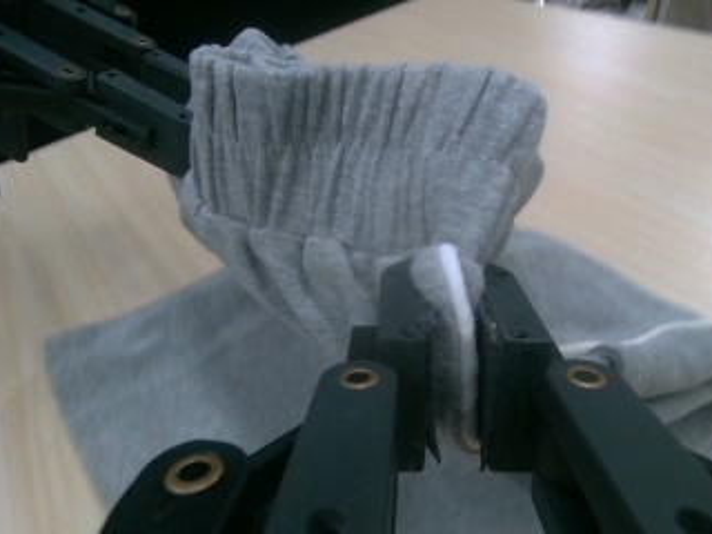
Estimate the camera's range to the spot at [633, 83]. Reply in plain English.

Maybe 34.4 centimetres.

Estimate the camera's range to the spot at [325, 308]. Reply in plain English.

Maybe 14.8 centimetres.

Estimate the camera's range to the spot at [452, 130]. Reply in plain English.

Maybe 14.0 centimetres.

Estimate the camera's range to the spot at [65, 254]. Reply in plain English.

Maybe 31.7 centimetres.

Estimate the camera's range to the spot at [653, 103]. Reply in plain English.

Maybe 32.1 centimetres.

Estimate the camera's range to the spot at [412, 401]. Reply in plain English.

Maybe 7.6 centimetres.

